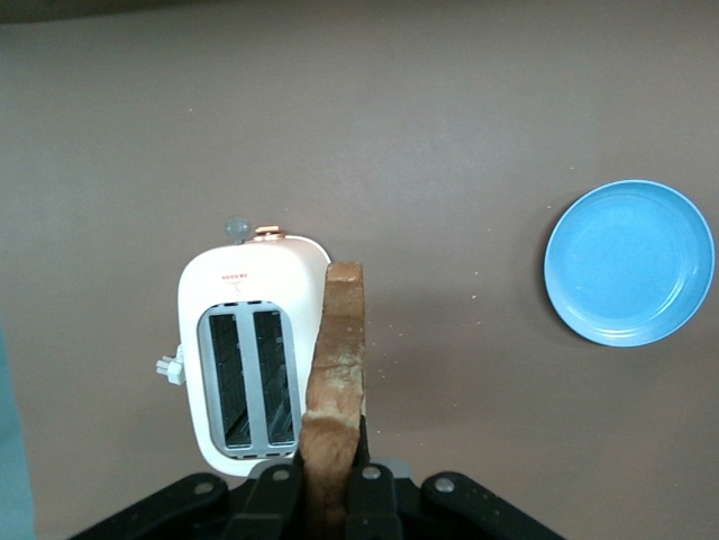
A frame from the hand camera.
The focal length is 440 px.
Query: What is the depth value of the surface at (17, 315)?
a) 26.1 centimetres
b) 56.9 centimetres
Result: b) 56.9 centimetres
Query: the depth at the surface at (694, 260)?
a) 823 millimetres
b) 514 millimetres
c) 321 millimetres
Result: b) 514 millimetres
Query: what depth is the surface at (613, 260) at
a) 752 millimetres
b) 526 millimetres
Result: b) 526 millimetres
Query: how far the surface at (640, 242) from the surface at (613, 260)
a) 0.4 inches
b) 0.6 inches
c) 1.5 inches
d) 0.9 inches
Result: c) 1.5 inches
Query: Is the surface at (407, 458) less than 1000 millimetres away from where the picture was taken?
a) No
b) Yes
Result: b) Yes
